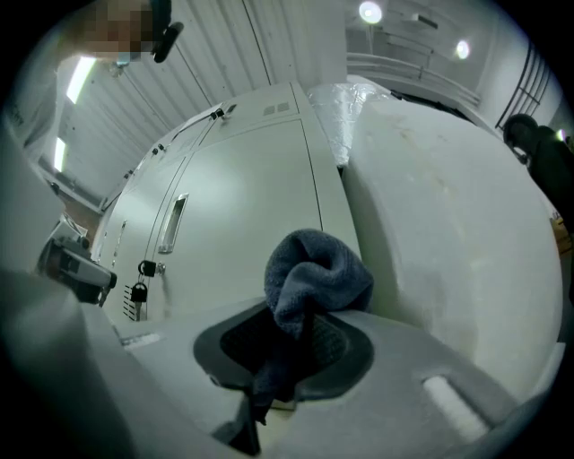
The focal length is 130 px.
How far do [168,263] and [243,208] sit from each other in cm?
14.0

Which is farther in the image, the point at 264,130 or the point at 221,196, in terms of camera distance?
the point at 264,130

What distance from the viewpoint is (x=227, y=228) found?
15.5 centimetres

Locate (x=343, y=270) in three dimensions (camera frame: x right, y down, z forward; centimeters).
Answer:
(3.1, 2.2, 6.9)

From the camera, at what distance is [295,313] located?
73mm

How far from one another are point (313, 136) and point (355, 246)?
18.8cm

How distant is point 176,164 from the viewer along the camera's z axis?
0.28 metres

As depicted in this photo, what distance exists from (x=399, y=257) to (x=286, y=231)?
4.32 inches

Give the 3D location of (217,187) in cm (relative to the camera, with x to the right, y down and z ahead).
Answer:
(-10.8, -6.4, 19.0)

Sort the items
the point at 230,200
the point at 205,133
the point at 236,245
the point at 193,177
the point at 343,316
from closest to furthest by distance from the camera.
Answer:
1. the point at 343,316
2. the point at 236,245
3. the point at 230,200
4. the point at 193,177
5. the point at 205,133

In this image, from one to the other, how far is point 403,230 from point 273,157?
0.628ft

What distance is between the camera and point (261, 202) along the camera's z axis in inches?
6.29

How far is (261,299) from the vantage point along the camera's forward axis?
94 mm

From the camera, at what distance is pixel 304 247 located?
0.09 meters

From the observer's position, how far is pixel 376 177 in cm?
13.2

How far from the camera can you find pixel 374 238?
120 millimetres

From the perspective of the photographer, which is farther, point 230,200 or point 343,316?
point 230,200

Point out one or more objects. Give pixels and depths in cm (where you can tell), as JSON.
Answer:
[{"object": "cloth", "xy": [314, 273], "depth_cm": 7.6}, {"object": "small padlock", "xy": [139, 291]}]
